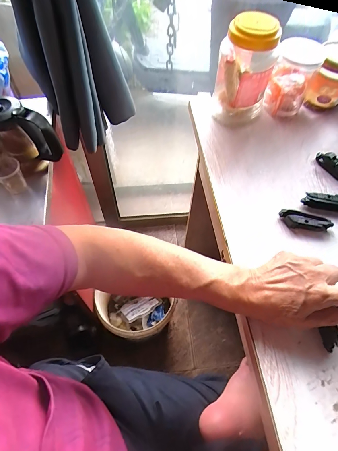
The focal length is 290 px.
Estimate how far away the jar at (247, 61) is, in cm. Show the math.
Opposite edges: (254, 11), (239, 124)
True size ≈ 20.7 cm
Size in pixels = √((254 − 239)² + (124 − 11)²) = 114 px
Depth = focal length × true size / size in pixels = 290 × 20.7 / 114 = 52.7 cm
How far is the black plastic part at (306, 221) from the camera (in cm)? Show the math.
Opposite edges: (279, 218), (333, 223)
True size ≈ 8.4 cm
Size in pixels = √((333 − 279)² + (223 − 218)²) = 54 px
Depth = focal length × true size / size in pixels = 290 × 8.4 / 54 = 45.1 cm
